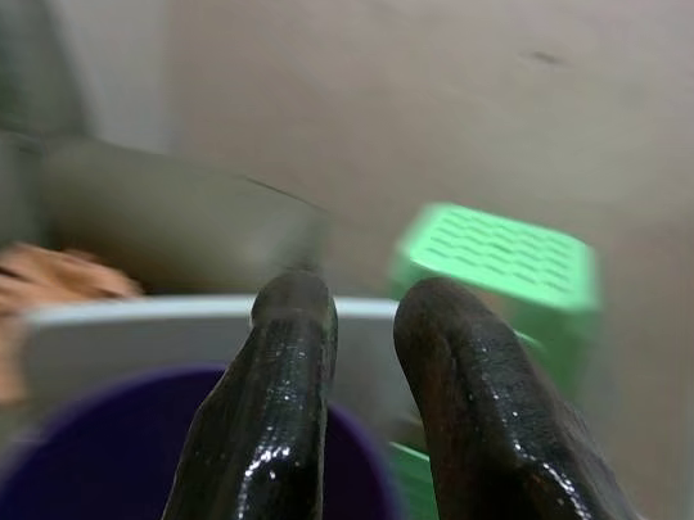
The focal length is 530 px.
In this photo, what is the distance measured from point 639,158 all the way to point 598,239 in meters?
0.146

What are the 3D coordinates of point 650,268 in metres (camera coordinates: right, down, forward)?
(0.502, 0.015, 0.872)

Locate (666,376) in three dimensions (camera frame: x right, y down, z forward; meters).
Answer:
(0.544, 0.199, 0.901)

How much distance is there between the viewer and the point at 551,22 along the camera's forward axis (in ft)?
2.796

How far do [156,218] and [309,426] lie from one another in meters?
0.836

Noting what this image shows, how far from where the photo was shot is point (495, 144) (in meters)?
0.955

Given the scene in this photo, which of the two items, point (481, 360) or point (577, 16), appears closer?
point (481, 360)

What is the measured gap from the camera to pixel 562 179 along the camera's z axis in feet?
2.978

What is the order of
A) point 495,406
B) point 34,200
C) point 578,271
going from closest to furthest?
1. point 495,406
2. point 578,271
3. point 34,200

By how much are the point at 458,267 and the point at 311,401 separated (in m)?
0.672

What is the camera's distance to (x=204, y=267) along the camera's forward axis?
0.789m

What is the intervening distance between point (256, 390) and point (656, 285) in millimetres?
965

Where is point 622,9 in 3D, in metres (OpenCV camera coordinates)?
(0.425, -0.387, 0.808)

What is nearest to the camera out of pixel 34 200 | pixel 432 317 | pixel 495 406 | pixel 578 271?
pixel 495 406

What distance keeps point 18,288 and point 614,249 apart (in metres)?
0.964

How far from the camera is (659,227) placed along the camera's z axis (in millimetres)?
850

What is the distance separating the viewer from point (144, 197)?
85.8cm

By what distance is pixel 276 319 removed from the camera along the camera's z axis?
0.075m

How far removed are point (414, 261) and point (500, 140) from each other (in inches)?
14.17

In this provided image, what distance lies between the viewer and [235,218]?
82.5 cm

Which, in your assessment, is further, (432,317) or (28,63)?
(28,63)

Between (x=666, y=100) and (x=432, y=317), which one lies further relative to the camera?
(x=666, y=100)

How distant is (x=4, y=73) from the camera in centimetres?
90.9
